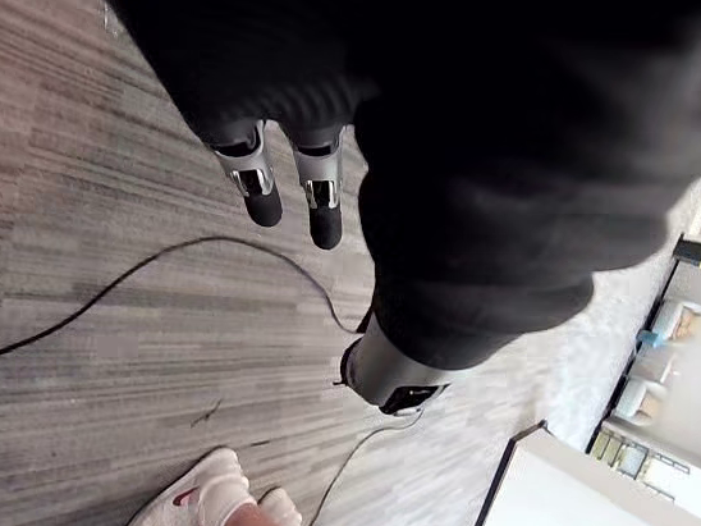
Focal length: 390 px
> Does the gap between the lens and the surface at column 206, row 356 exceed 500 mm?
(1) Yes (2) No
(1) Yes
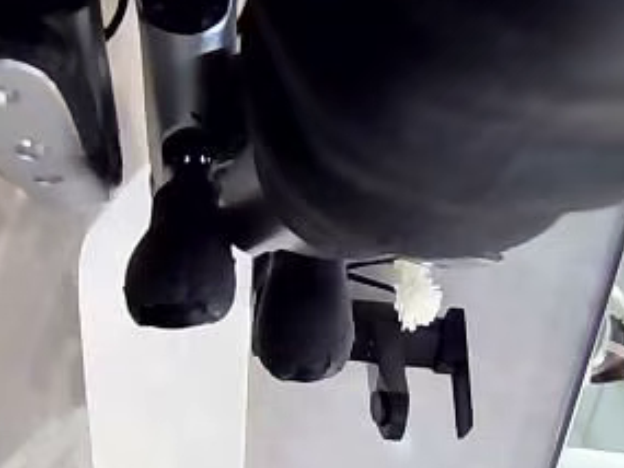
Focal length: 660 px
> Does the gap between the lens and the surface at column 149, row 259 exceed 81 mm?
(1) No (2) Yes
(2) Yes
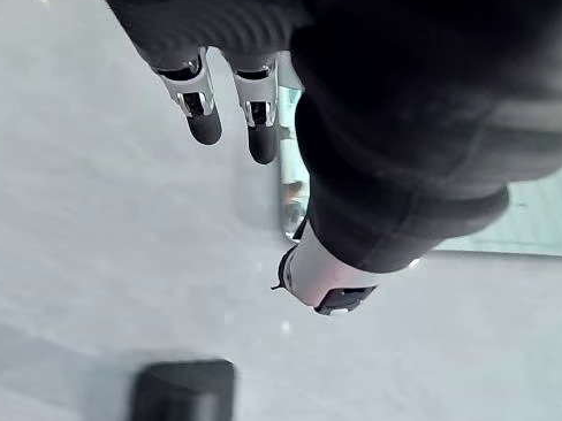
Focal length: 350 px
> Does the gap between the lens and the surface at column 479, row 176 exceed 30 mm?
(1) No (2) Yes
(2) Yes
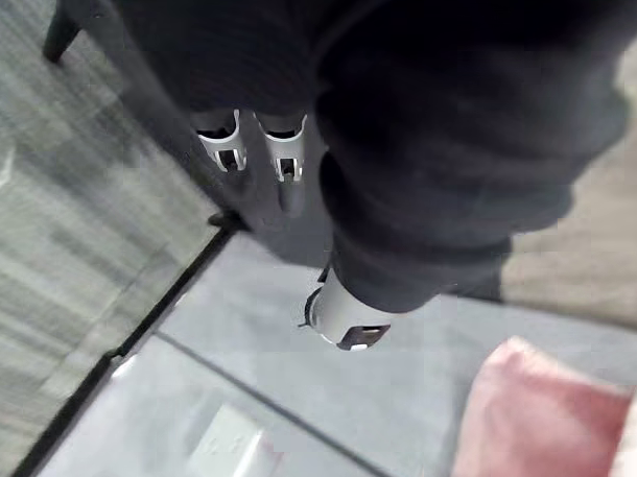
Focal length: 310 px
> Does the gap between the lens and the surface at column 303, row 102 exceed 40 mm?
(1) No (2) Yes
(2) Yes
